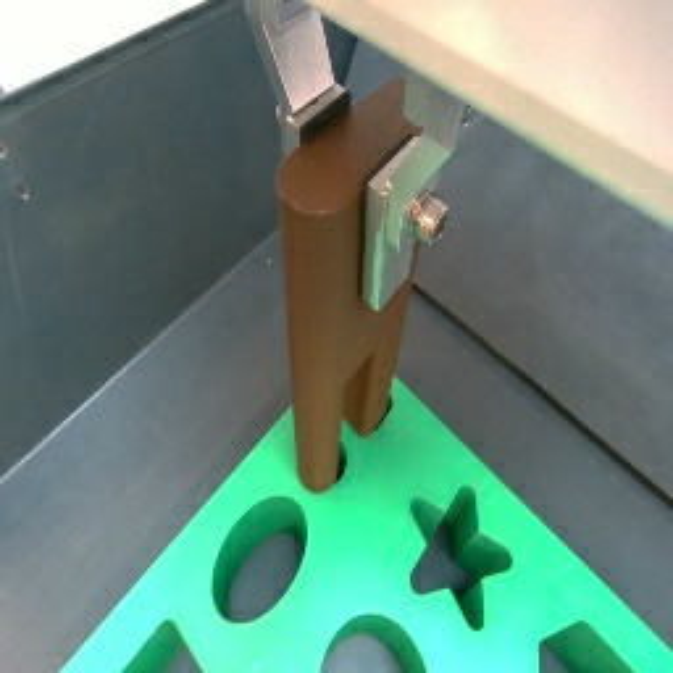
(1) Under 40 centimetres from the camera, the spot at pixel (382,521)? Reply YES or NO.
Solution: YES
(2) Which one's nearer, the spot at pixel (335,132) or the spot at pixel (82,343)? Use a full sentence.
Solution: Of the two, the spot at pixel (335,132) and the spot at pixel (82,343), the one nearest the camera is the spot at pixel (335,132).
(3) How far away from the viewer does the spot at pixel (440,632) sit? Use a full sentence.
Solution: The distance between the lens and the spot at pixel (440,632) is 20.3 centimetres.
